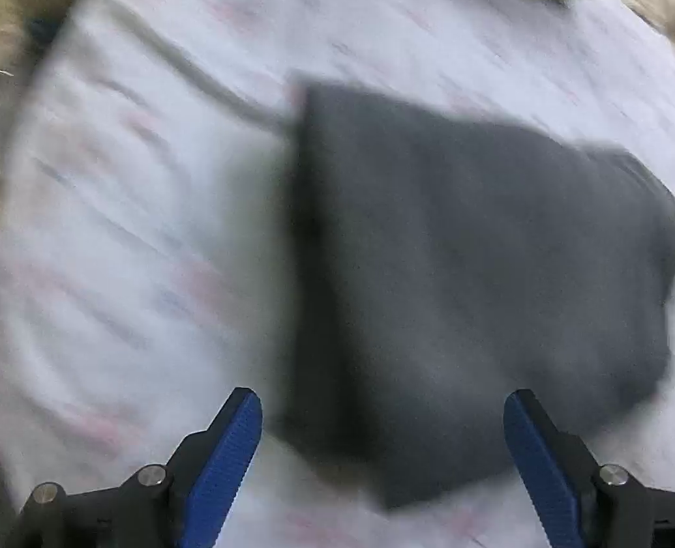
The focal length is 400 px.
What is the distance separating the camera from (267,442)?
0.602 feet

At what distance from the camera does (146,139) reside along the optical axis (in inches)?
7.54

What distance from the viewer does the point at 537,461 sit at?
0.081 m

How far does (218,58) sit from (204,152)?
73mm

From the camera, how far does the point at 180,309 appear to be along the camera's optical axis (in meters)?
0.181

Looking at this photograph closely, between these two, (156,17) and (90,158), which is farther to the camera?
(156,17)

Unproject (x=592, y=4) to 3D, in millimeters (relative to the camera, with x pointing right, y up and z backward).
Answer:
(375, 426, -420)

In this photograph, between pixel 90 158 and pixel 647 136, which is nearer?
pixel 90 158

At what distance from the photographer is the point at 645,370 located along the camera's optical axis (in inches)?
8.26

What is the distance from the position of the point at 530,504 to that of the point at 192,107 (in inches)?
13.05

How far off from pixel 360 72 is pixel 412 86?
42 millimetres

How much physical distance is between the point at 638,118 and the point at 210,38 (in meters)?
0.497

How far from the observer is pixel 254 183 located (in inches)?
8.23

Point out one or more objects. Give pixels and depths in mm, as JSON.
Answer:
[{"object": "floral bed sheet", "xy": [150, 197], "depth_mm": 186}]

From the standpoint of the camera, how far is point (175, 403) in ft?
0.555

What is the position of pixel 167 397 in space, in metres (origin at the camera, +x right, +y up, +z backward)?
(-0.080, -0.056, -0.168)

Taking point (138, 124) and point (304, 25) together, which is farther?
point (304, 25)

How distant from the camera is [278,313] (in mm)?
199
